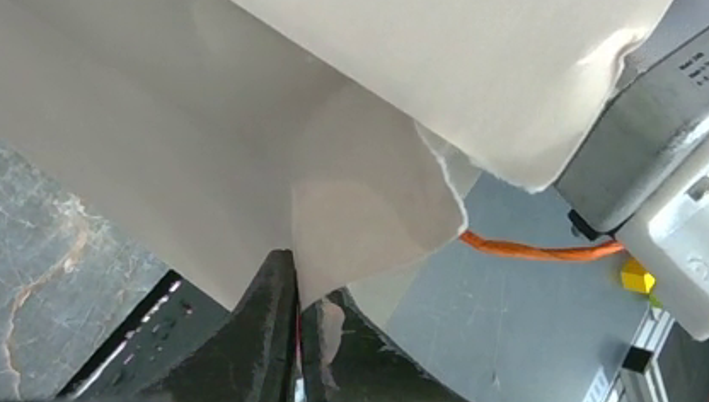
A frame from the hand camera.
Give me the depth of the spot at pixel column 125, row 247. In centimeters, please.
35.4 cm

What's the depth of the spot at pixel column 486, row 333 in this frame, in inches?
24.0 in

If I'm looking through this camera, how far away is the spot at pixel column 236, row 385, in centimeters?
8.0 cm

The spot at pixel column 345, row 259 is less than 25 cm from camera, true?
Yes

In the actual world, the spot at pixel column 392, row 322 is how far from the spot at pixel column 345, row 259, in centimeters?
39.0 cm

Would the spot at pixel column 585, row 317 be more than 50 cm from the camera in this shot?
Yes

